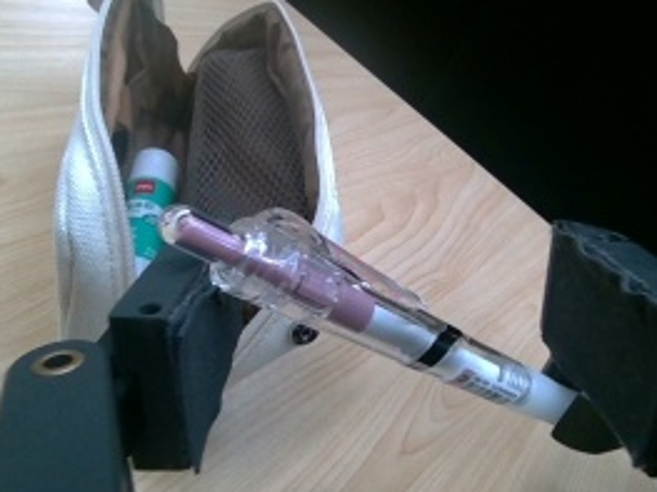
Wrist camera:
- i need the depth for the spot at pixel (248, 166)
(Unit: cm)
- 23.4 cm
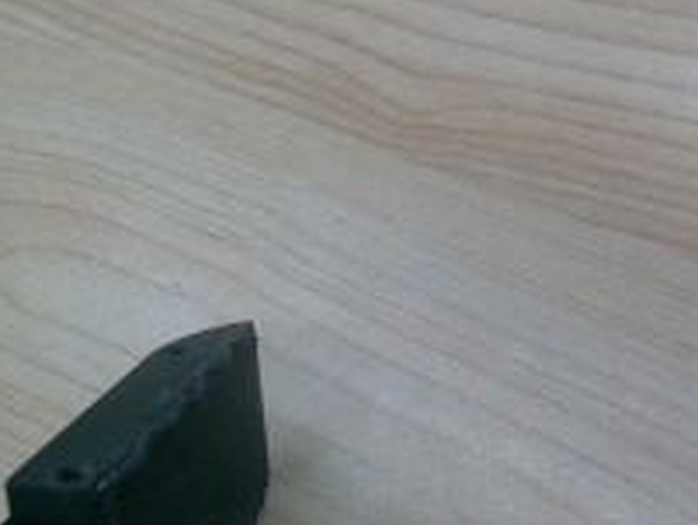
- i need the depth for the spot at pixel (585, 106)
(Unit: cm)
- 13.1 cm
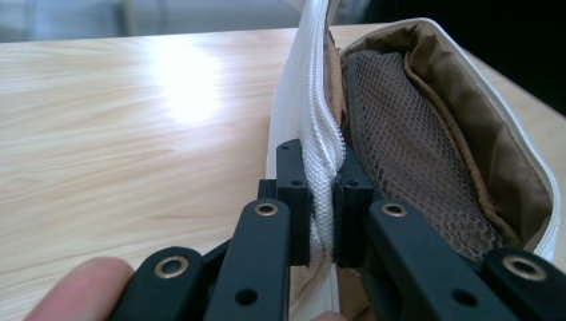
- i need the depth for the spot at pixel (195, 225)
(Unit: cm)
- 19.9 cm
